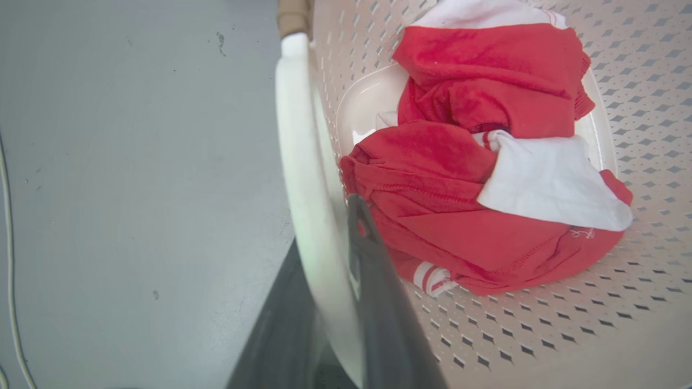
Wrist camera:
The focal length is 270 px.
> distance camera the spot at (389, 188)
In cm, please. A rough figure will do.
It's roughly 22 centimetres from the lens.
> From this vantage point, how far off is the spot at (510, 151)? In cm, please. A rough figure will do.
Its depth is about 18 centimetres.
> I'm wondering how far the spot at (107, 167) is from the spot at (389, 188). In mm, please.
The distance is about 404 millimetres.
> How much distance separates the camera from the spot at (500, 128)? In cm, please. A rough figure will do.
Its depth is about 19 centimetres.
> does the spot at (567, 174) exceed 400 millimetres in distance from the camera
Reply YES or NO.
NO
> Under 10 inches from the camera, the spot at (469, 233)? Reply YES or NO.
YES
